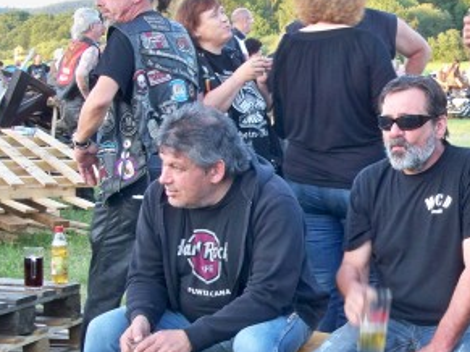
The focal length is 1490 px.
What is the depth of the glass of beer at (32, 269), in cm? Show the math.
Opposite edges: (33, 247), (33, 287)
Physical size: about 16.4 cm
Size in pixels = 287 - 247 = 40 px
Distance = focal length * physical size / size in pixels = 1490 * 16.4 / 40 = 610.9 cm
